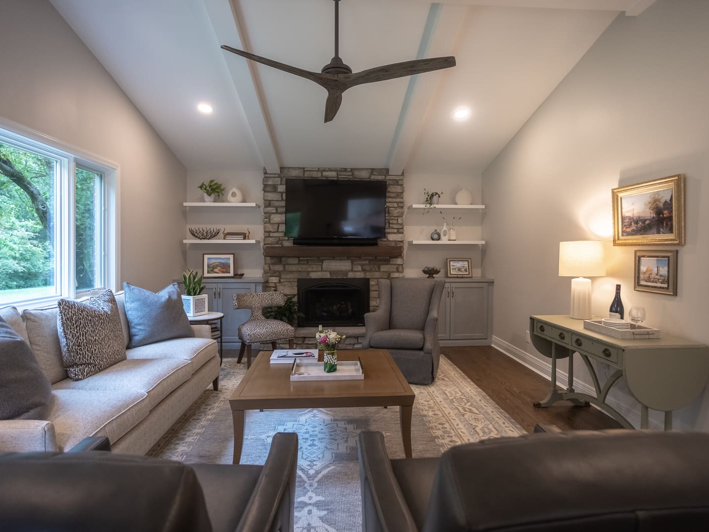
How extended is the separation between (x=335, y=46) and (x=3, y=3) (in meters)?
2.11

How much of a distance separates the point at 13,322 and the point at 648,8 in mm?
4480

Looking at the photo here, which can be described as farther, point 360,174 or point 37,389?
point 360,174

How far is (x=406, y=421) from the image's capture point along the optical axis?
2201 millimetres

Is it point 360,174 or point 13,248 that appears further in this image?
point 360,174

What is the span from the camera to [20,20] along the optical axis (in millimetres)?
2681

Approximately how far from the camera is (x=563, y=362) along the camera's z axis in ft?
11.8

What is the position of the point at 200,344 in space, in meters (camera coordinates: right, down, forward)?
(-1.21, 0.62, 3.11)

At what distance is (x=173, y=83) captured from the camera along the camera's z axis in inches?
149

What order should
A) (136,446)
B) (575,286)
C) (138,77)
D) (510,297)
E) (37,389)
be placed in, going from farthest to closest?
(510,297), (138,77), (575,286), (136,446), (37,389)

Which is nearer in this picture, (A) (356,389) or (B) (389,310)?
(A) (356,389)

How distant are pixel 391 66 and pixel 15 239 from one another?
113 inches

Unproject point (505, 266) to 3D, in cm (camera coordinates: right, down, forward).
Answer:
(190, 0, 478)

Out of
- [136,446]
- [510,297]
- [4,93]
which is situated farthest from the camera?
[510,297]

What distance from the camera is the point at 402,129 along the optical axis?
14.2 feet

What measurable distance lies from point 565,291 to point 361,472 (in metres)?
3.11

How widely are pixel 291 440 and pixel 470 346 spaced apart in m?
4.17

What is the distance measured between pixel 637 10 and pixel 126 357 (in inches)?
172

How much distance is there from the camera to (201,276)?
435 centimetres

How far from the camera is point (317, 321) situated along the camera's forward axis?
209 inches

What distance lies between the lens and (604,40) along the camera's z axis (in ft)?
10.1

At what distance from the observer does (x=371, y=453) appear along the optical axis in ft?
4.12

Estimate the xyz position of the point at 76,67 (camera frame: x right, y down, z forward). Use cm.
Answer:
(-225, -161, 323)
